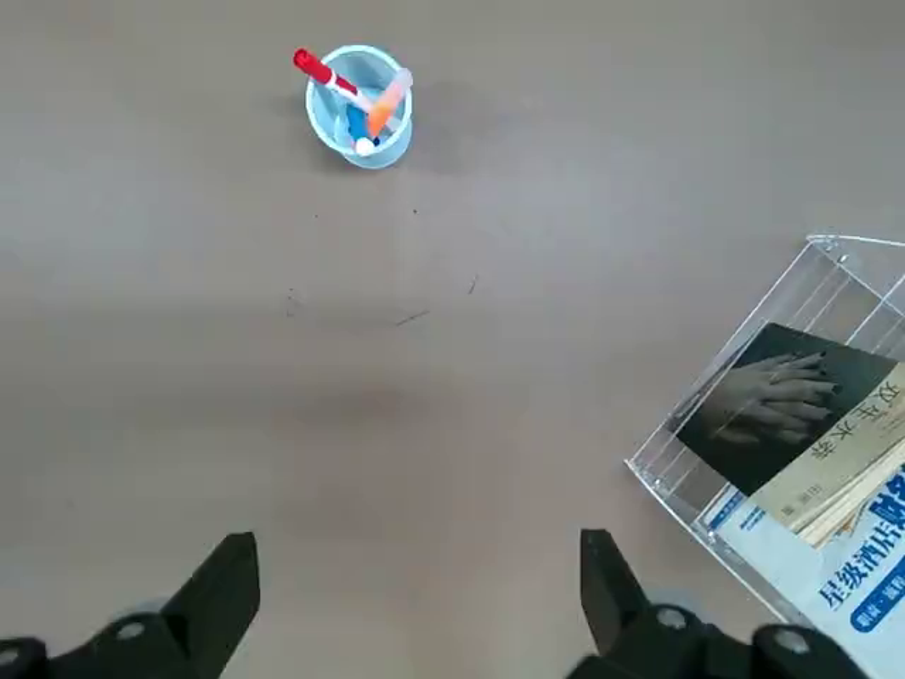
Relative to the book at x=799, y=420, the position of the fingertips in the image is lower.
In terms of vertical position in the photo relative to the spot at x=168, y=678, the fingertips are further up.
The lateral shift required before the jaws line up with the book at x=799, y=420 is 31.0 cm to the right.
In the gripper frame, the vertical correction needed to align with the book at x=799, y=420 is 5.2 cm down.
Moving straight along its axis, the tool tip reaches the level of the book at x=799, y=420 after 31.9 cm.
